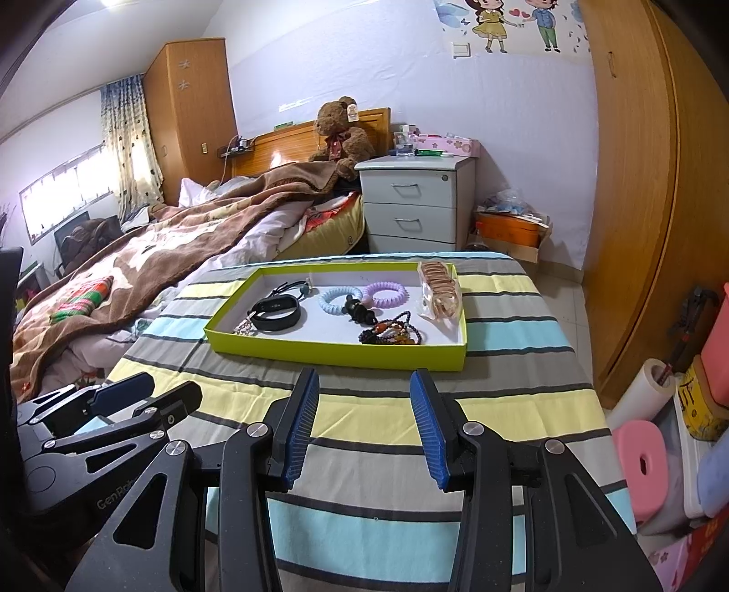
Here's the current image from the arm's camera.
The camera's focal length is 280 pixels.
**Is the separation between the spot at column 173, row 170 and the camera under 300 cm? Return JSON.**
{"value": true}

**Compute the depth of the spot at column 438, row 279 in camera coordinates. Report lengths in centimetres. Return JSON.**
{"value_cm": 28.1}

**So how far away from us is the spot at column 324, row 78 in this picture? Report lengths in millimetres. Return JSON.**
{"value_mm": 1285}

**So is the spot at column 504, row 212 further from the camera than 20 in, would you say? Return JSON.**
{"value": true}

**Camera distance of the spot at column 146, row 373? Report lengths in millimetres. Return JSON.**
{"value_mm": 152}

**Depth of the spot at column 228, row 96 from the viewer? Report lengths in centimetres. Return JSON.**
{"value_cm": 167.5}

